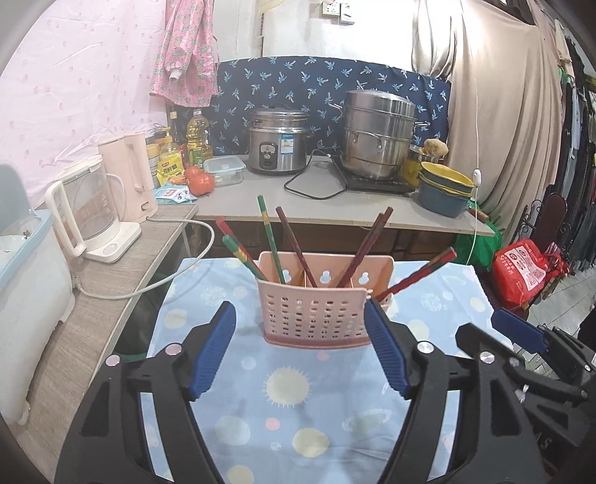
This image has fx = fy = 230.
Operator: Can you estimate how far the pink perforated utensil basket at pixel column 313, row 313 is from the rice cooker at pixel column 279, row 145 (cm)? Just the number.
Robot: 67.7
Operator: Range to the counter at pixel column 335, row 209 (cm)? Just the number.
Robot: 67.8
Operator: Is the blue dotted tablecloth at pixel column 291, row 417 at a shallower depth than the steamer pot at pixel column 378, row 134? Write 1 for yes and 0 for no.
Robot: 1
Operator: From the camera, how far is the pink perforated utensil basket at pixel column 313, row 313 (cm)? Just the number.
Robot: 29.3
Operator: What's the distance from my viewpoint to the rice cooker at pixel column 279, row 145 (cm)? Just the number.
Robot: 79.3
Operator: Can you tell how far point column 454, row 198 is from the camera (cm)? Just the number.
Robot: 64.7
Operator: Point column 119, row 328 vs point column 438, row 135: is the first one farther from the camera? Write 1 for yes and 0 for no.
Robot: 0
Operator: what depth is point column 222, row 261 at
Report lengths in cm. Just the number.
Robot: 50.8
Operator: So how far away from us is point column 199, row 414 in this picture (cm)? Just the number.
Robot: 23.3
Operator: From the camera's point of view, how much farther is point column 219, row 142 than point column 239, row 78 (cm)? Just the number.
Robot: 24.1
